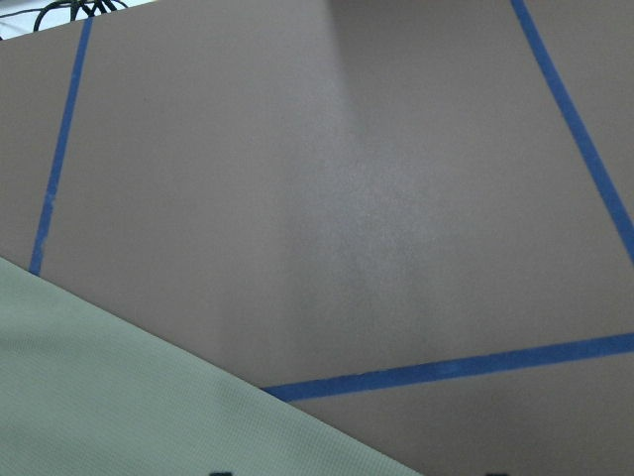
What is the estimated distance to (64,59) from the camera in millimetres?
454

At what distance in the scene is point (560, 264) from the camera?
272mm

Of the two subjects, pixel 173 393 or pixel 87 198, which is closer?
pixel 173 393

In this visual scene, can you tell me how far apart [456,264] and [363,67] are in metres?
0.184

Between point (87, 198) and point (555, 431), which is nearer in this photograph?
point (555, 431)

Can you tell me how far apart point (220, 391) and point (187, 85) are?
0.264 metres

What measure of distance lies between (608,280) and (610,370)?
0.052m

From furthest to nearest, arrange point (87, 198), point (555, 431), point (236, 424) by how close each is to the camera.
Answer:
point (87, 198) > point (236, 424) > point (555, 431)

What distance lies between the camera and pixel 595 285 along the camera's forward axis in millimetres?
263

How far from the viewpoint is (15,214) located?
37.3cm

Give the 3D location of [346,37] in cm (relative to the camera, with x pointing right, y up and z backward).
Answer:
(2.4, 17.0, -39.1)

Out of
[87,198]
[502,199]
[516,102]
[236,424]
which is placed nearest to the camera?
[236,424]

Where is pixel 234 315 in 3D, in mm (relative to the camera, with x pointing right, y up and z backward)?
(-54, -51, -297)

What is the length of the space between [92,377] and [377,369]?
18.4 centimetres

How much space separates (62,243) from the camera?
350 millimetres

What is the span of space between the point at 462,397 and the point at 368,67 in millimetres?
258

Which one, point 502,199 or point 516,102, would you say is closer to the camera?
point 502,199

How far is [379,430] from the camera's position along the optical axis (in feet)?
0.822

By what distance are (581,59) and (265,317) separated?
0.295 meters

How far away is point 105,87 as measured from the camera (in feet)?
1.384

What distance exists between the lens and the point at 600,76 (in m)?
0.326

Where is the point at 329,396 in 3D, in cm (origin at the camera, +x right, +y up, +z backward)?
(0.6, -9.2, -26.3)

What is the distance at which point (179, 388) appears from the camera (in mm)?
282
